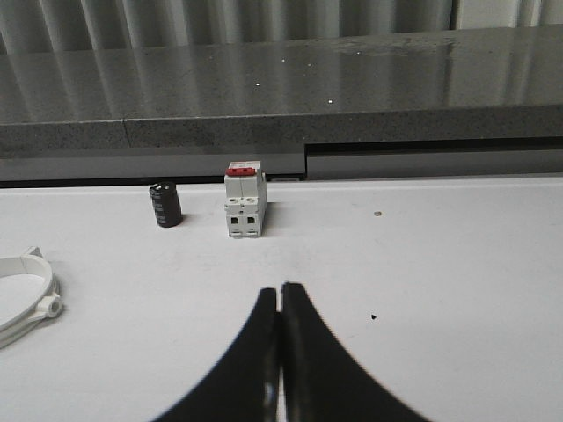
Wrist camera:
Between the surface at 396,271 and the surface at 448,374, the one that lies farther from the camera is the surface at 396,271.
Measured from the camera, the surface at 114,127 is 562mm away.
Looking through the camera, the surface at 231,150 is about 573mm away.
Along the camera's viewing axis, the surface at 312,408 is 63mm out.
